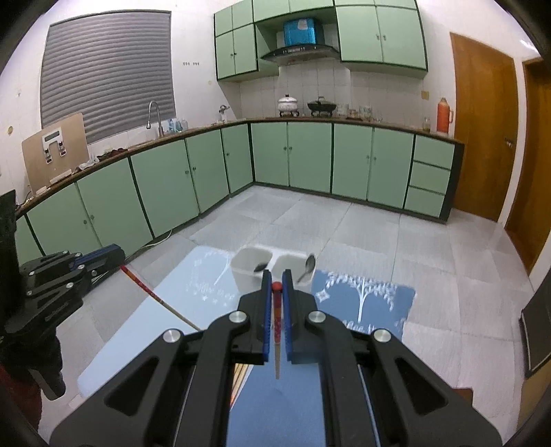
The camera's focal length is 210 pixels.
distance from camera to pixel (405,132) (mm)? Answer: 1361 mm.
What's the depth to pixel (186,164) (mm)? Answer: 1565 mm.
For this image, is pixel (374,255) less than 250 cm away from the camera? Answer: Yes.
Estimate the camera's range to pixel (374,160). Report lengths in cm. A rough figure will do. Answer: 163 cm.
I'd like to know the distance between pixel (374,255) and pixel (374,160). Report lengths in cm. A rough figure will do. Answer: 86 cm.
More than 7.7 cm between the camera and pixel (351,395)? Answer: No.
